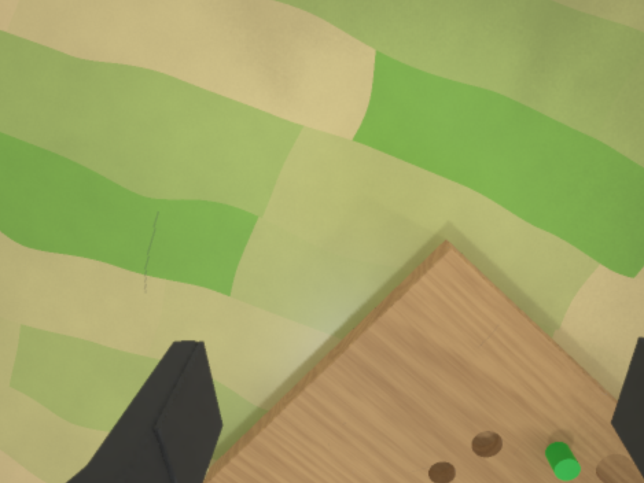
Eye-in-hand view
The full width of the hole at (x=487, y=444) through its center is 14 mm.
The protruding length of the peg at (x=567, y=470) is 10 mm.
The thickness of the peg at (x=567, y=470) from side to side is 11 mm.
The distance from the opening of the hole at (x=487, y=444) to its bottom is 7 mm.
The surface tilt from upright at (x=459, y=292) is 90°.
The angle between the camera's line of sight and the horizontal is 72°.
